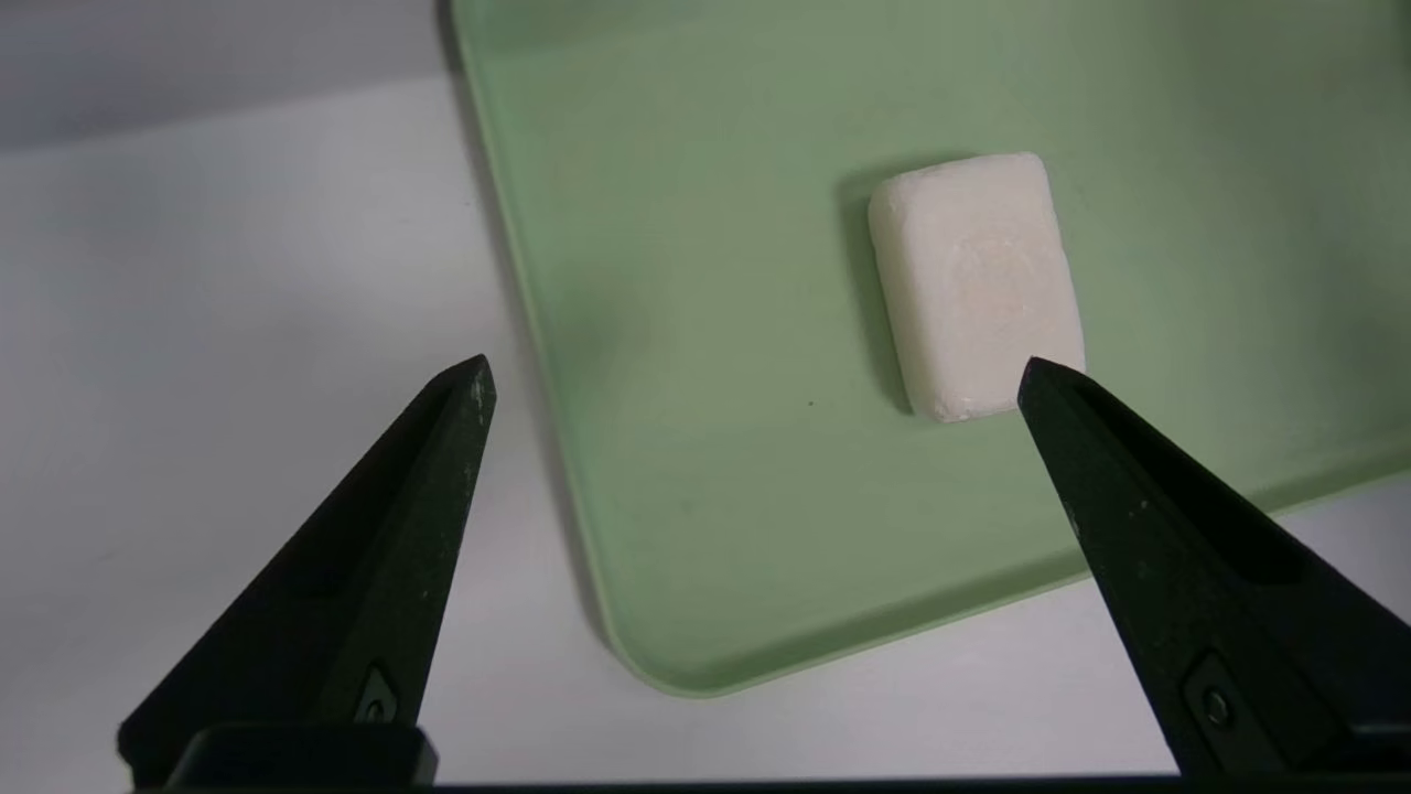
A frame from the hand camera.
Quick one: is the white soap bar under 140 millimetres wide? yep
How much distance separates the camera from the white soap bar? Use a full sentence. Relative to the camera, the white soap bar sits at a depth of 236 millimetres.
